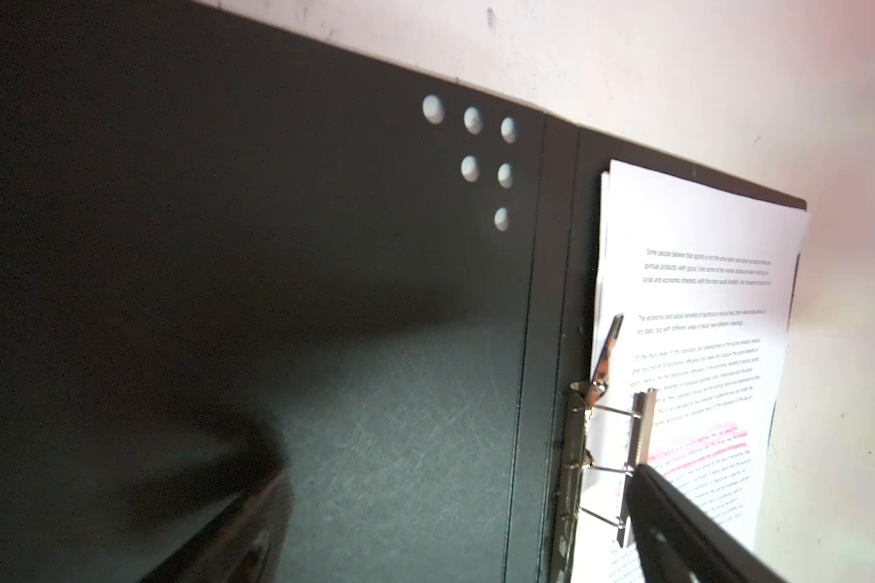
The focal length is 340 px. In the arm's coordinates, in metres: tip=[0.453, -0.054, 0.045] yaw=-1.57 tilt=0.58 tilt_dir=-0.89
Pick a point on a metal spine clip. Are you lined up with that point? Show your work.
Metal spine clip: at (586, 393)
Going straight down, the gripper lands at: (406, 437)
Error right in the picture ≈ 0.088 m
Error up in the picture ≈ 0.001 m
Picture right, in the arm's axes = (cos(yaw), sin(yaw)) = (cos(-1.57), sin(-1.57)) = (0.001, -1.000)
Picture up, in the arm's axes = (-sin(yaw), cos(yaw)) = (1.000, 0.001)
Move = error right * picture right + error up * picture up = 0.088 * (0.001, -1.000) + 0.001 * (1.000, 0.001) = (0.001, -0.088) m
New position = tip + move = (0.453, -0.054) + (0.001, -0.088) = (0.454, -0.142) m
Length of the move = sqrt(0.001^2 + (-0.088)^2) = 0.088 m
Lined up (within 0.02 m)? 0.088 >= 0.02, so no
